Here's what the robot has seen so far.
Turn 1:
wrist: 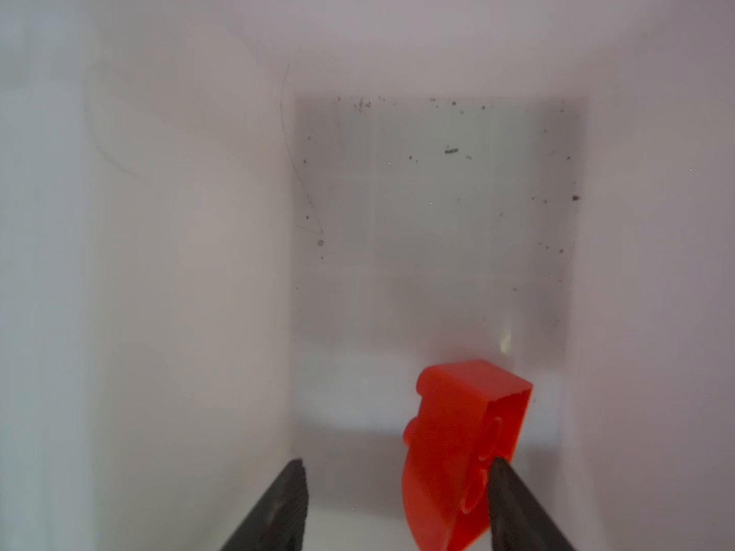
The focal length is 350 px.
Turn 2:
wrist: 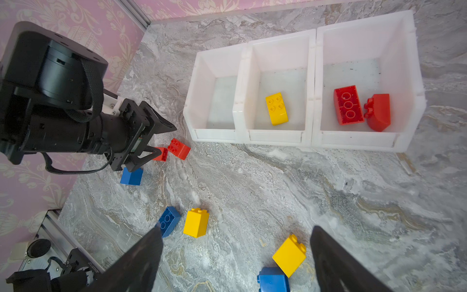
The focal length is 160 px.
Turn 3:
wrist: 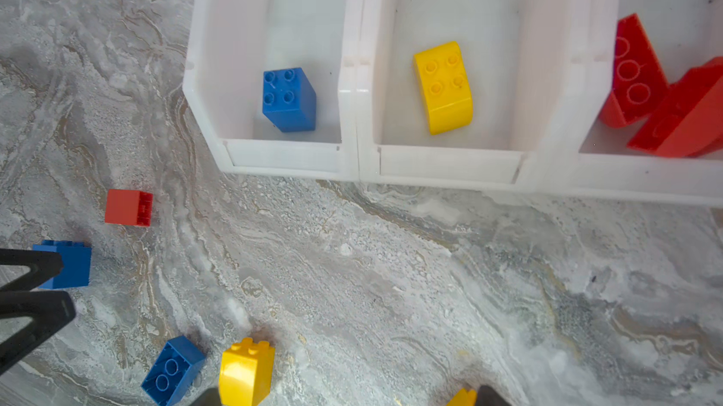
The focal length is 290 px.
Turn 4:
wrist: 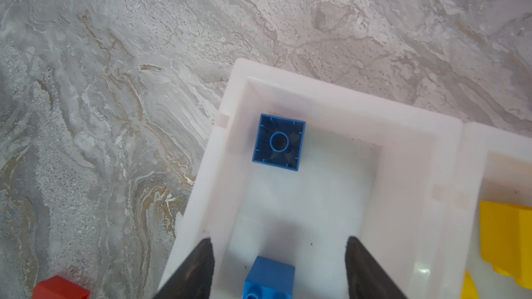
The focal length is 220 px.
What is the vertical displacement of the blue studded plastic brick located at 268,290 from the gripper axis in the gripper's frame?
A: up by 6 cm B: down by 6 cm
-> B
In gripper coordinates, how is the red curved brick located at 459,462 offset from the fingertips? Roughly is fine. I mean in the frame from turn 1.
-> right by 2 cm; up by 1 cm; forward by 0 cm
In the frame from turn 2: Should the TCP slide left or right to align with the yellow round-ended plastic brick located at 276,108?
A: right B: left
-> A
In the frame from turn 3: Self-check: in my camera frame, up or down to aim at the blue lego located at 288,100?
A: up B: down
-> A
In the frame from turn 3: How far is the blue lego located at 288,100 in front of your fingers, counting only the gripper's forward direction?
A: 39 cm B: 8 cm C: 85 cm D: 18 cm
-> D
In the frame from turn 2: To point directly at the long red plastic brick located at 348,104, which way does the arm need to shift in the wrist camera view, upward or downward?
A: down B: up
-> B
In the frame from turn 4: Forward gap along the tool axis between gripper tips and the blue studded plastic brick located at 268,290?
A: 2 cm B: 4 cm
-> A
